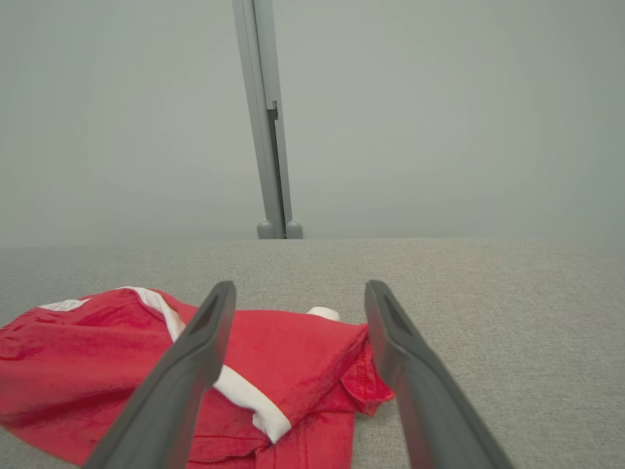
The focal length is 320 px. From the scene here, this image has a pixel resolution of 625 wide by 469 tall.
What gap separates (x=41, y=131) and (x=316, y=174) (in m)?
0.643

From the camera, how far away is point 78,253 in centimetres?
45.2

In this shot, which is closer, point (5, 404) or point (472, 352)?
point (5, 404)

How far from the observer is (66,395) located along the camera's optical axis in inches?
7.47

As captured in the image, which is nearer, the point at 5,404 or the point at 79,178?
the point at 5,404

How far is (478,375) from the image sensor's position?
9.36 inches

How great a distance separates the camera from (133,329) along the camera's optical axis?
9.27 inches

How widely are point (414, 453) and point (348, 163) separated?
2.182 feet

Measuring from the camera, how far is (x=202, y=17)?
59.0cm

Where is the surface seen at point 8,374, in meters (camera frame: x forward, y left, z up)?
(0.191, 0.204, -0.093)

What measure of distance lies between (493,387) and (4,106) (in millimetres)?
1024

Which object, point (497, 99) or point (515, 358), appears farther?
point (497, 99)

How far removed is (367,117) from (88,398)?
620 millimetres

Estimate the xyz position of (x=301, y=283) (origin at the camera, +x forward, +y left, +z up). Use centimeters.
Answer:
(34.5, 1.3, -5.3)

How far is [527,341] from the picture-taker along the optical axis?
26.6 cm

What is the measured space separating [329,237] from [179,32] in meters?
0.512

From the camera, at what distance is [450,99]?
62.4 centimetres

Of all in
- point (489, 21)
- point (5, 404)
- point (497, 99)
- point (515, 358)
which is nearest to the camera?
point (5, 404)

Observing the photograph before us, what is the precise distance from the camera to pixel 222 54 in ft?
2.028

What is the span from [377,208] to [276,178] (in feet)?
0.786

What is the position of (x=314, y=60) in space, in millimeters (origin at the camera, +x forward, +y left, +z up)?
(610, -2, 316)

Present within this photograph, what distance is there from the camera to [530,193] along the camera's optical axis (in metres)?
0.696

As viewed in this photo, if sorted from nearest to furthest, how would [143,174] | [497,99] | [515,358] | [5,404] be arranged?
[5,404], [515,358], [497,99], [143,174]
